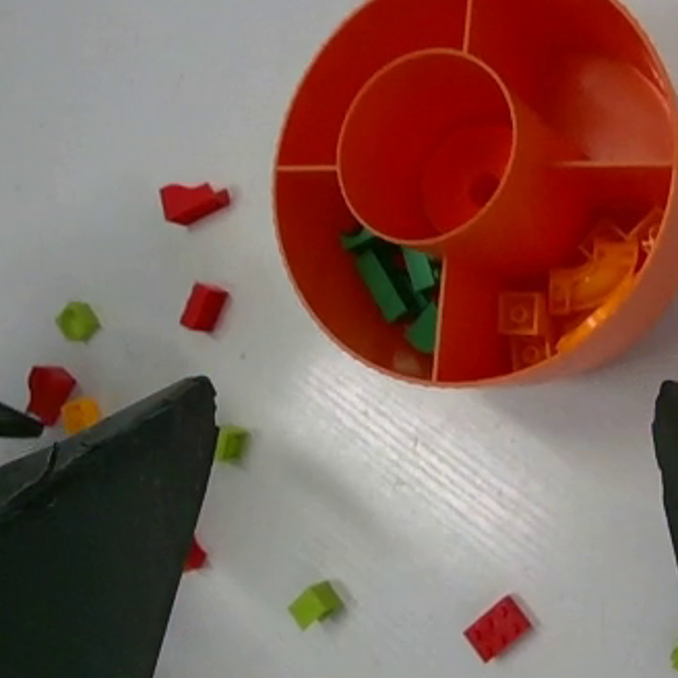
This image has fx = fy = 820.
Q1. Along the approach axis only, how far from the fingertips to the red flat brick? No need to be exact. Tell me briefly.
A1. 3 cm forward.

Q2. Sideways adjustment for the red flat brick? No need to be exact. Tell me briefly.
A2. Probably 2 cm to the right.

